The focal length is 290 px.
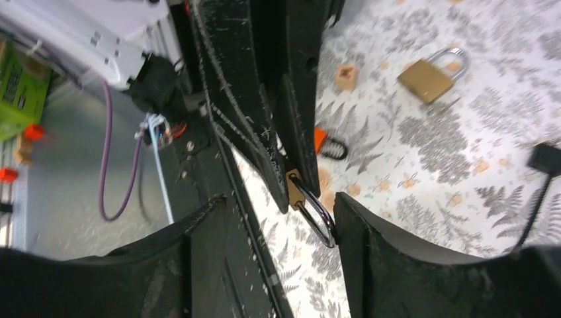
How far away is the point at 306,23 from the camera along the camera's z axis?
130 millimetres

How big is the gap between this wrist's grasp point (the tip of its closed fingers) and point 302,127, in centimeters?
3.9

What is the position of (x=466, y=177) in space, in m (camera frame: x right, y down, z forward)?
(0.251, 0.020, 0.388)

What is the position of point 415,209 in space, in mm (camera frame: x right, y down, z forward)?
(183, 65, 393)

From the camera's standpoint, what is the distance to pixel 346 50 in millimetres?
517

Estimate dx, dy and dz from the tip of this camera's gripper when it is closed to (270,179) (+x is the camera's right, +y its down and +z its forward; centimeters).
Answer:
(-0.7, -0.8, 1.7)

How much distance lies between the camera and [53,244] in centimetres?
56.6

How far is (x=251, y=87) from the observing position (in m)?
0.135

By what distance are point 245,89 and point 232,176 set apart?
37.2 cm

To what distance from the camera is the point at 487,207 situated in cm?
36.9

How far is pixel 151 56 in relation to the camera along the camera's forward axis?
0.447 metres

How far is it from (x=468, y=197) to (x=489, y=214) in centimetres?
3.2

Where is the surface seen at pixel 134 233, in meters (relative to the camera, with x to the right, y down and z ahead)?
(-0.270, 0.129, 0.516)

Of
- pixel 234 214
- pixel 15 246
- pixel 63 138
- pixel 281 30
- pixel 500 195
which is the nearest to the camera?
pixel 281 30

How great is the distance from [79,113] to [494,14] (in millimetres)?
870

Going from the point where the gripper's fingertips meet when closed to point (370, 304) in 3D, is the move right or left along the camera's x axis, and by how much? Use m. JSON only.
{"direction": "right", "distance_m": 0.028}

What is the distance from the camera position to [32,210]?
2.024ft

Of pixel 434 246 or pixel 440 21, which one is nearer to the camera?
pixel 434 246

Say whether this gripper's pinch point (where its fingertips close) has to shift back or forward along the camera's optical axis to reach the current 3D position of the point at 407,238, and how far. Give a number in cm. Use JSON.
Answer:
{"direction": "back", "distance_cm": 6.5}

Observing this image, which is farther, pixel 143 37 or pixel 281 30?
pixel 143 37

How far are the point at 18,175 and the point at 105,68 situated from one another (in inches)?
19.22

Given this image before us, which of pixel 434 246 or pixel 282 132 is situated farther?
pixel 282 132

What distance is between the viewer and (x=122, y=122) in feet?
2.048

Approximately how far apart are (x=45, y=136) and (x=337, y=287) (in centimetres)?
75.5

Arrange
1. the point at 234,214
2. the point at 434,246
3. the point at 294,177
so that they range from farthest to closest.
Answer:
the point at 234,214 → the point at 294,177 → the point at 434,246

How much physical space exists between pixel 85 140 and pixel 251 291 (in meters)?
0.518

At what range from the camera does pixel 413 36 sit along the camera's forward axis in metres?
0.485
